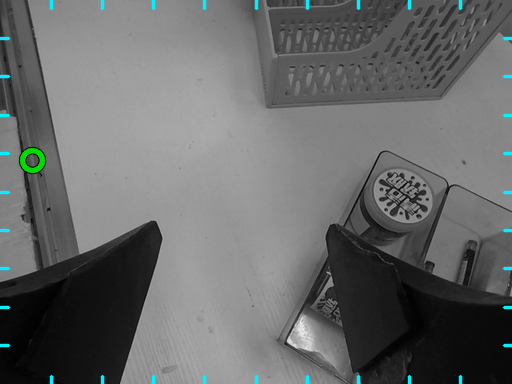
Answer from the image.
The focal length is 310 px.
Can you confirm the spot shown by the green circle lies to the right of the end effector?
no

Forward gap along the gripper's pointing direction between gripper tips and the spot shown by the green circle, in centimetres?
19.9 cm

